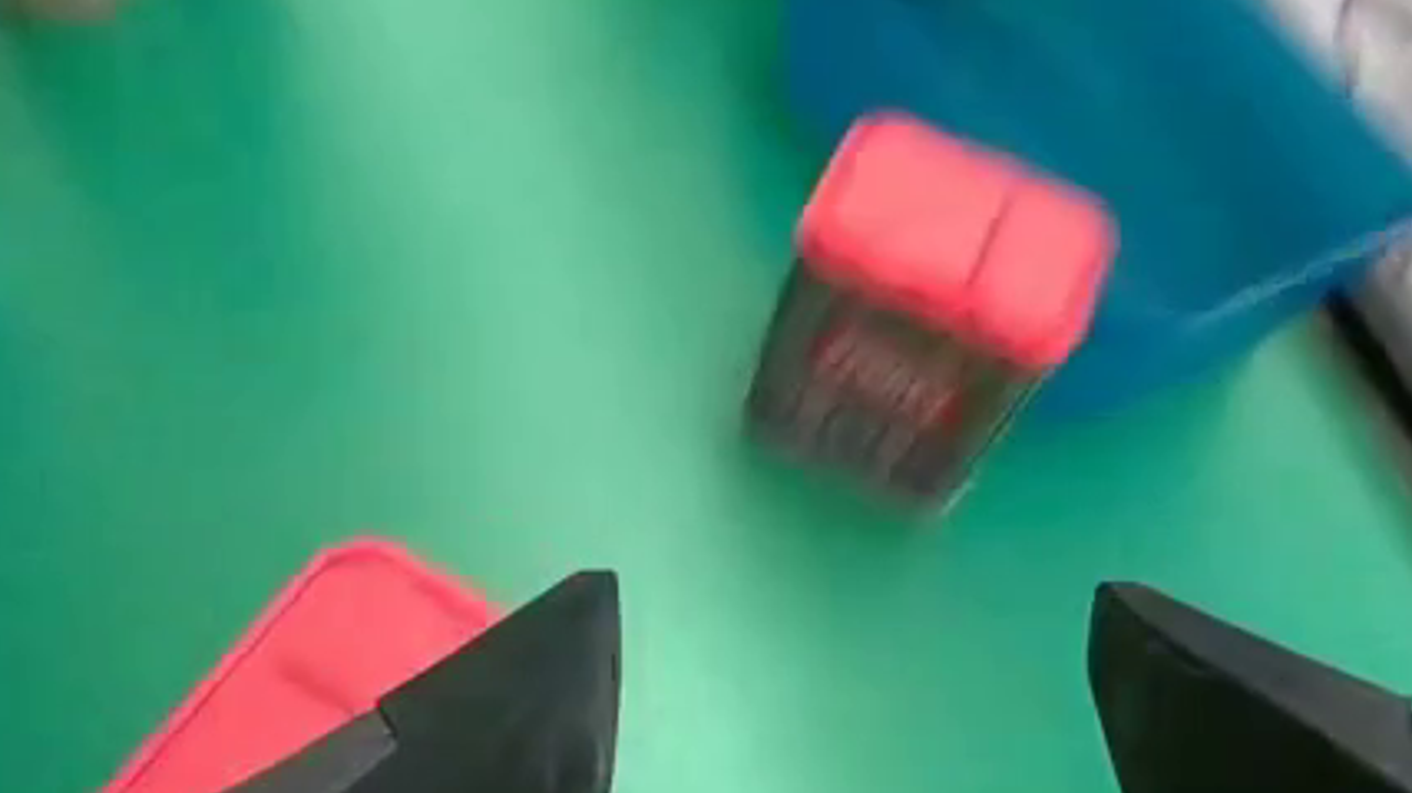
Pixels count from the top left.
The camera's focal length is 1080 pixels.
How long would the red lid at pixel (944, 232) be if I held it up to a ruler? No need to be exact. 6 centimetres
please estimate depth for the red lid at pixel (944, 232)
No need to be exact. 23 centimetres
